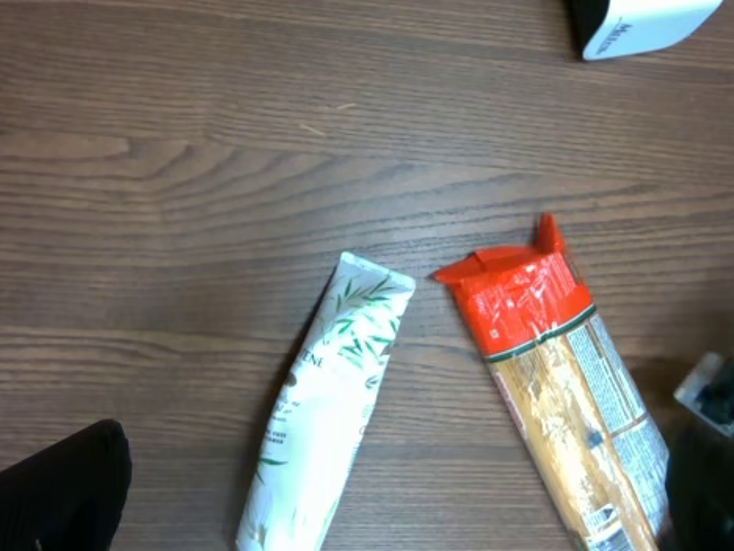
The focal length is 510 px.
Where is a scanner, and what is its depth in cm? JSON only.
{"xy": [645, 14], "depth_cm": 33.1}
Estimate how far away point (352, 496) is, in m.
0.33
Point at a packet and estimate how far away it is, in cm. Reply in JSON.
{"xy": [568, 402], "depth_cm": 33.3}
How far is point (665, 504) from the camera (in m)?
0.09
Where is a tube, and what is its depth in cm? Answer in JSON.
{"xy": [327, 402], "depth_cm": 29.2}
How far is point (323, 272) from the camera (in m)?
0.34
